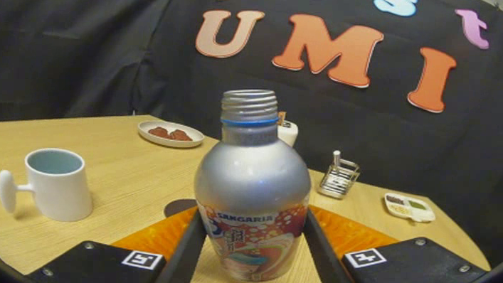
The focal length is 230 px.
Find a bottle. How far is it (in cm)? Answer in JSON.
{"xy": [252, 197], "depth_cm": 10.2}
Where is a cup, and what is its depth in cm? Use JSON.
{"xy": [58, 183], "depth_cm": 19.5}
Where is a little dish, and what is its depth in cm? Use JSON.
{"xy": [409, 207], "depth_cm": 51.8}
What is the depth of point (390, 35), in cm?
73.3
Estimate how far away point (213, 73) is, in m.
1.032
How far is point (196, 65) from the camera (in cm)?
106.0
